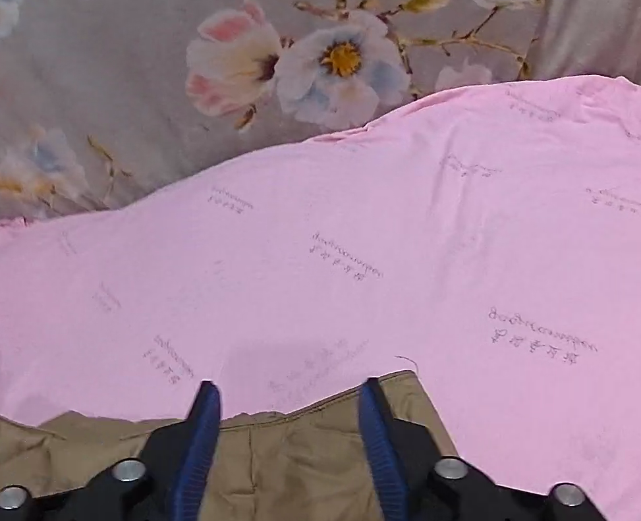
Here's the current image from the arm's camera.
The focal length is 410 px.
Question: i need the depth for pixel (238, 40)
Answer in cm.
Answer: Looks like 56.3 centimeters.

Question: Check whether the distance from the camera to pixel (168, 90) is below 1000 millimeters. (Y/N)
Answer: Y

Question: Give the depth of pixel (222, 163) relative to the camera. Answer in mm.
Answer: Pixel (222, 163) sits about 709 millimeters away.

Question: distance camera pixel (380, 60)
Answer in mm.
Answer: It's roughly 603 millimeters from the lens.

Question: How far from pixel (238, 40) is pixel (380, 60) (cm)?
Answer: 22.7 centimeters

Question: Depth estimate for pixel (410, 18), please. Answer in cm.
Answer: Roughly 54.9 centimeters from the viewpoint.

